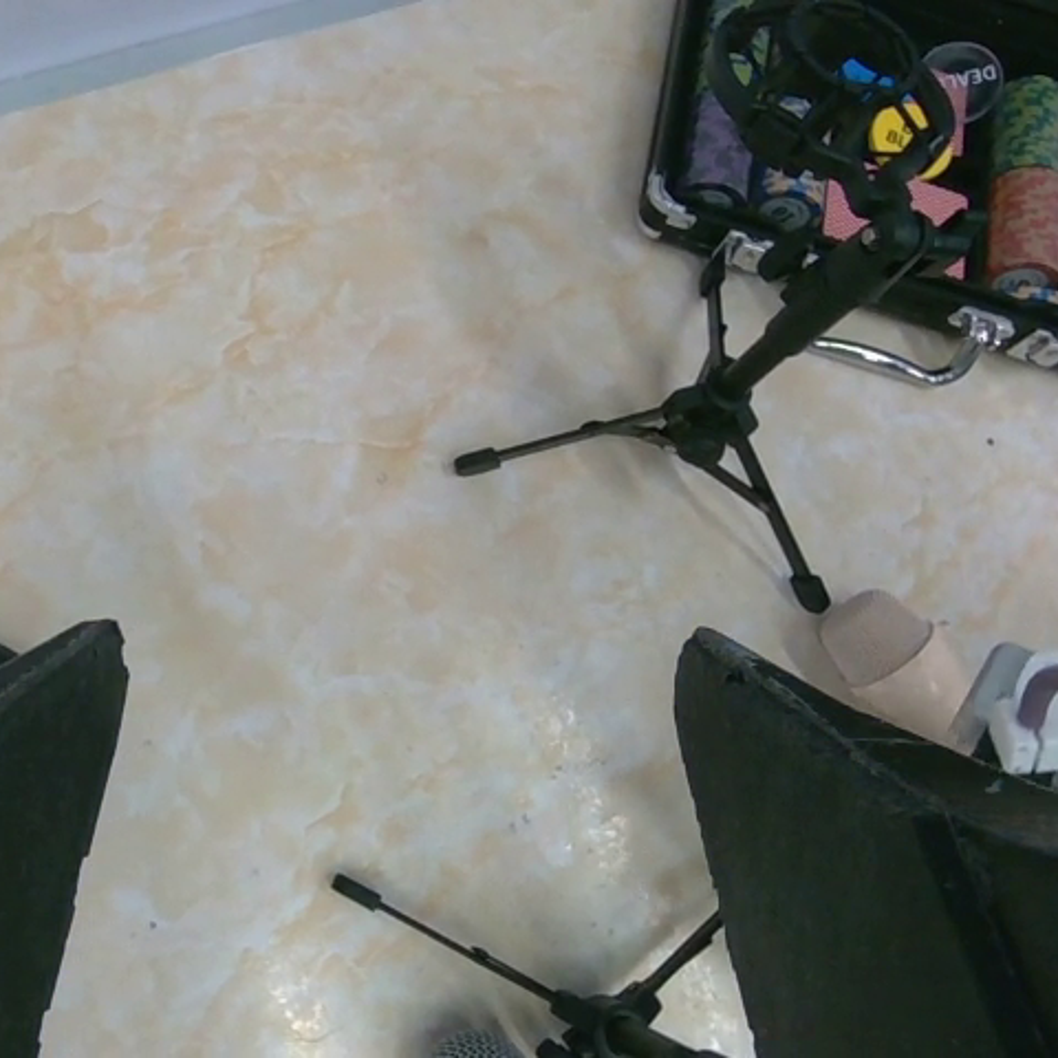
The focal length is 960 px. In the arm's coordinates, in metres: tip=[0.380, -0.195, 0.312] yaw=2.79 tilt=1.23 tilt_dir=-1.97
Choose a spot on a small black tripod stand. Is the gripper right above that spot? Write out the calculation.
Small black tripod stand: pixel (585, 1012)
Going straight down, the gripper lands at: (296, 801)
Offset right in the picture ≈ 0.118 m
Offset up in the picture ≈ -0.083 m
Picture right, in the arm's axes = (cos(yaw), sin(yaw)) = (cos(2.79), sin(2.79)) = (-0.939, 0.344)
Picture up, in the arm's axes = (-sin(yaw), cos(yaw)) = (-0.344, -0.939)
Move = offset right · picture right + offset up · picture up = 0.118 · (-0.939, 0.344) + (-0.083) · (-0.344, -0.939) = (-0.082, 0.119) m
New position = tip + move = (0.380, -0.195) + (-0.082, 0.119) = (0.298, -0.076) m
Length of the move = √((-0.082)² + 0.119²) = 0.145 m
Lined up (within 0.02 m)? 0.145 ≥ 0.02, so no
